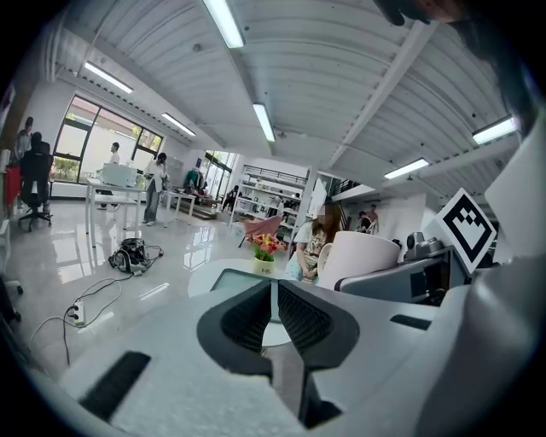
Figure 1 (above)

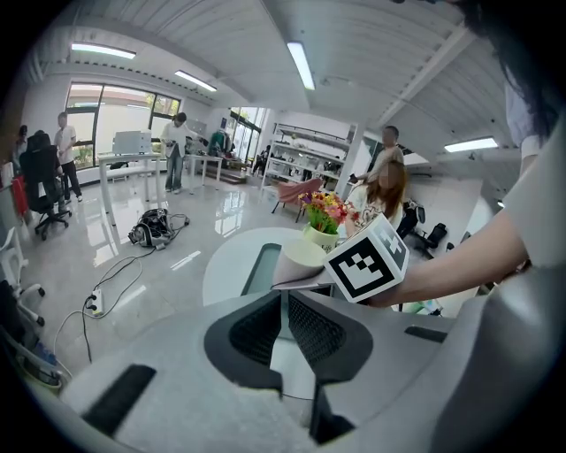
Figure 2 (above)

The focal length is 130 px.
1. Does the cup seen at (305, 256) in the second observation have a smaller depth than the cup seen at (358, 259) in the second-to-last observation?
no
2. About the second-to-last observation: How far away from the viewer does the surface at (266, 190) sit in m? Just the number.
3.73
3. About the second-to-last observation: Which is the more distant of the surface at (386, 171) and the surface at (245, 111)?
surface at (386, 171)
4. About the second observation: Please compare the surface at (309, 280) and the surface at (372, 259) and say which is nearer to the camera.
surface at (372, 259)
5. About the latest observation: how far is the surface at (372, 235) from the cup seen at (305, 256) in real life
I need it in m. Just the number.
0.12
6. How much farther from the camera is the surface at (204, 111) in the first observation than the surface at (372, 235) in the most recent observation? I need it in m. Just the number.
2.28
